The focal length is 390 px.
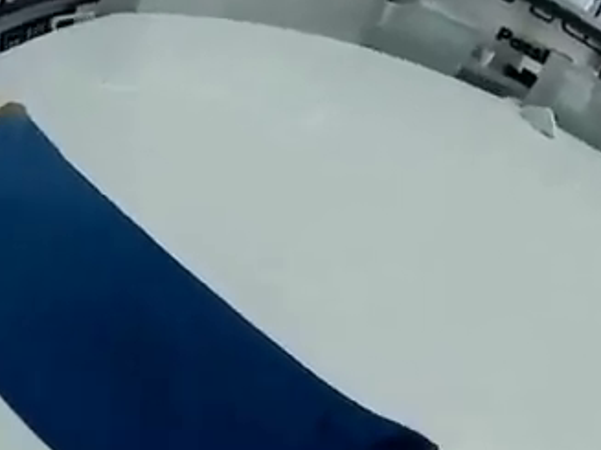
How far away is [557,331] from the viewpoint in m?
0.210

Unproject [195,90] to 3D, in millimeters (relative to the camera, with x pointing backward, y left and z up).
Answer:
(-408, 120, 153)

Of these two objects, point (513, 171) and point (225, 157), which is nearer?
point (225, 157)

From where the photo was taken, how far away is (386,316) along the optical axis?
195mm

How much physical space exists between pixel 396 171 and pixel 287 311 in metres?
0.194

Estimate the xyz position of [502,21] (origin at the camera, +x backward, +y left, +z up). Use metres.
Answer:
(-2.015, -1.191, 1.393)

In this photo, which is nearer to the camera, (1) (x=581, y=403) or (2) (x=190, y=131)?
(1) (x=581, y=403)

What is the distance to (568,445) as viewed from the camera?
140 millimetres

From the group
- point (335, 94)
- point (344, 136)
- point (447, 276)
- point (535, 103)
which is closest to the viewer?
point (447, 276)

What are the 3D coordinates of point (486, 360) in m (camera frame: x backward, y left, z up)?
(-0.180, -0.098, -0.071)

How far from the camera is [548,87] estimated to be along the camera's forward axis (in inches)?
61.97

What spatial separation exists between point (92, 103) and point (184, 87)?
0.350ft

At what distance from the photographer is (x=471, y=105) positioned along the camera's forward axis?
64.3cm

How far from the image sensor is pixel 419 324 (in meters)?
0.194

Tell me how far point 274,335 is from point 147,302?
0.207ft

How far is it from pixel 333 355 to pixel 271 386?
36mm

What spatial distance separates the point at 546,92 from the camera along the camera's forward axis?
158.4 centimetres

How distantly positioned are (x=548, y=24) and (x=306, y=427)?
9.083 ft

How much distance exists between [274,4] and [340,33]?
482 mm

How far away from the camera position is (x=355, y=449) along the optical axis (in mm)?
129

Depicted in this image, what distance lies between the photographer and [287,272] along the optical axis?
20.8 centimetres

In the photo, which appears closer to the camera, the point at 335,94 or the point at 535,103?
the point at 335,94

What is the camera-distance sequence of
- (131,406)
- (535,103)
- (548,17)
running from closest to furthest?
(131,406) < (535,103) < (548,17)
